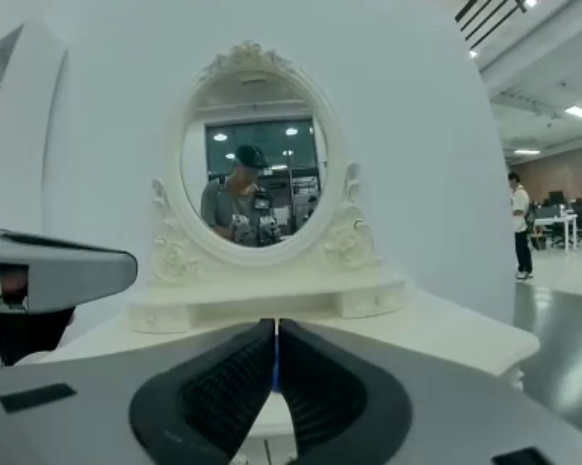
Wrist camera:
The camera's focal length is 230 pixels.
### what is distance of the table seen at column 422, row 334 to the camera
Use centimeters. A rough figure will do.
41 centimeters

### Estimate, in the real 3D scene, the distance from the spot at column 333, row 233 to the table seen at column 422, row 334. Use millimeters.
347 millimeters

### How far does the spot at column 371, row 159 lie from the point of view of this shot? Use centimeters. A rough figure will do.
69 centimeters

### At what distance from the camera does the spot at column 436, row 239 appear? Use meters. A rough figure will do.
0.71 meters

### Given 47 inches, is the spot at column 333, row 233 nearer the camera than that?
Yes

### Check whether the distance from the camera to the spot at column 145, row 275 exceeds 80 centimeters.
No

